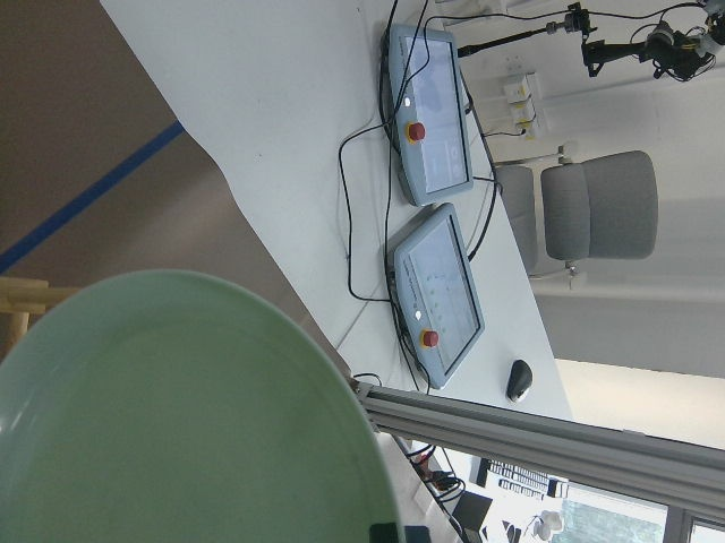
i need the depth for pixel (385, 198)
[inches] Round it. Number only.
34
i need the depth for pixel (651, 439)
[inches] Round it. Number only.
19
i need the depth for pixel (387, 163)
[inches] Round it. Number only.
35
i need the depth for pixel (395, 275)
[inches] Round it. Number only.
34
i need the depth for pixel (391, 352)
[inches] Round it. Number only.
35
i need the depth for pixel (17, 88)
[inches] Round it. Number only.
14
